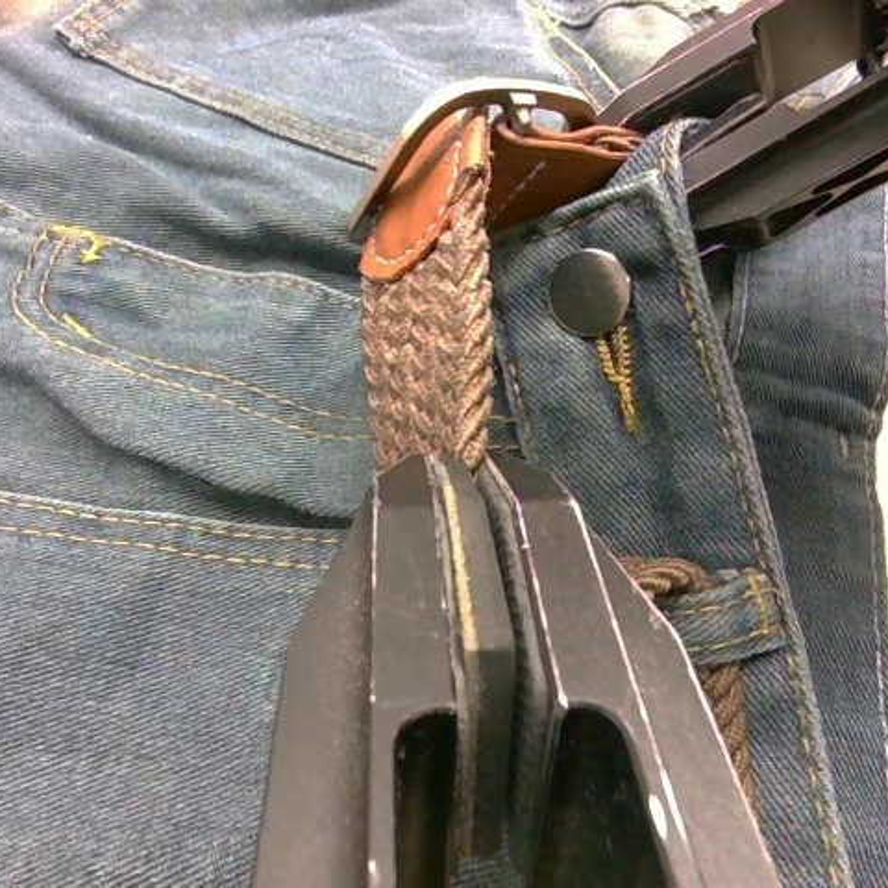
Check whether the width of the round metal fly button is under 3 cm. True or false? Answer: true
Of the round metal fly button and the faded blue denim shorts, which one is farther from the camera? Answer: the faded blue denim shorts
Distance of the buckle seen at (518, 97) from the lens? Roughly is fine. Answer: 12 cm
